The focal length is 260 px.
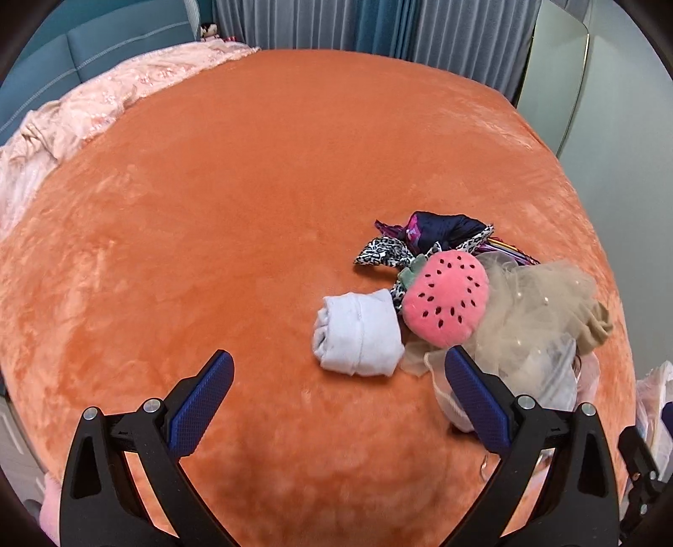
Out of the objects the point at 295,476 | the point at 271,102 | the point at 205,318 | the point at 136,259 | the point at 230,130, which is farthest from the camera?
the point at 271,102

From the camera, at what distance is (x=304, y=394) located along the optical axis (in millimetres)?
169

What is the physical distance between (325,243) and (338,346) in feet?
0.390

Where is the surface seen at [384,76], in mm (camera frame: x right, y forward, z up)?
(158, 676, 661)

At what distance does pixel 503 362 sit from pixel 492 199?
0.889 ft

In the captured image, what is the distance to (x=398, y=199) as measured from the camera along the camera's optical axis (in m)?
0.294

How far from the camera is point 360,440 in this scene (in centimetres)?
15.1

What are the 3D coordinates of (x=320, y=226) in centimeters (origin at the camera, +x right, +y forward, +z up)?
(-1.7, 26.2, 4.8)

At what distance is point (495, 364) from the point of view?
13.7 centimetres

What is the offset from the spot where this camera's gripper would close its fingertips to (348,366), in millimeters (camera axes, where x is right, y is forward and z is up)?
(7, 30, -26)

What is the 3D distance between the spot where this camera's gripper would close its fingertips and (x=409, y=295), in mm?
73

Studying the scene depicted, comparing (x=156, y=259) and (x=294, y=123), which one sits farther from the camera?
(x=294, y=123)

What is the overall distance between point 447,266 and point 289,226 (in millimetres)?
160

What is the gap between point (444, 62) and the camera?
1211 mm

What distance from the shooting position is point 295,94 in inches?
20.12

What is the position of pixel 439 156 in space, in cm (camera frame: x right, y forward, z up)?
(16.6, 36.8, 19.0)

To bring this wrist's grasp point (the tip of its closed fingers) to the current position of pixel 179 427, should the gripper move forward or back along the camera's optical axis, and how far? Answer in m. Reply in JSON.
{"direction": "back", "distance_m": 0.070}

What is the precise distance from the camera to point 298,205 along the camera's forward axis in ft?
0.911

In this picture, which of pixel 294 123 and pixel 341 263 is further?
pixel 294 123

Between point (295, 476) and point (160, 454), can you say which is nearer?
point (160, 454)

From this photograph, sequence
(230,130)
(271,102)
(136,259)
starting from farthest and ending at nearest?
(271,102)
(230,130)
(136,259)

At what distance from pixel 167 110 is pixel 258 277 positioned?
0.679 meters

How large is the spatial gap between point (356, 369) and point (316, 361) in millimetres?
36

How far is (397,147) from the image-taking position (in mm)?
372

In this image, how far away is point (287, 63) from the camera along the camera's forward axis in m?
0.775

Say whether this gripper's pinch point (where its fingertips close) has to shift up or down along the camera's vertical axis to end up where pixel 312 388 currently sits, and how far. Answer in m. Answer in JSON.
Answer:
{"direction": "down", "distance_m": 0.048}

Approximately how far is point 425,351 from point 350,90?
64.3 cm
